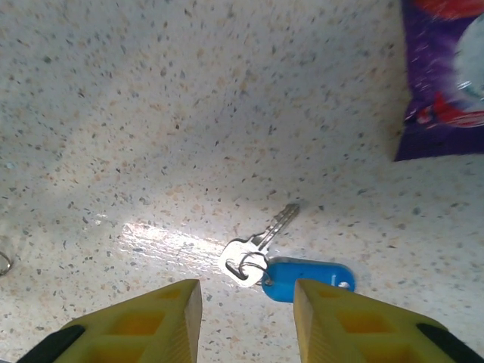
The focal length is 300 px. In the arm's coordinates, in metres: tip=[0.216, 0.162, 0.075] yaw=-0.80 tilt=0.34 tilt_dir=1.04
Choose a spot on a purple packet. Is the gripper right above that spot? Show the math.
Purple packet: pixel (446, 76)
Going straight down, the gripper lands at: (258, 235)
Offset right in the image ≈ 0.075 m
Offset up in the image ≈ 0.073 m
Image right, in the arm's axes = (cos(yaw), sin(yaw)) = (cos(-0.80), sin(-0.80)) = (0.697, -0.717)
Image up, in the arm's axes = (-sin(yaw), cos(yaw)) = (0.717, 0.697)
Move = offset right · image right + offset up · image up = 0.075 · (0.697, -0.717) + 0.073 · (0.717, 0.697) = (0.105, -0.003) m
Target = tip + move = (0.216, 0.162) + (0.105, -0.003) = (0.321, 0.159) m
Length of the move = √(0.105² + (-0.003)²) = 0.105 m
Lined up (within 0.02 m)? 0.105 ≥ 0.02, so no
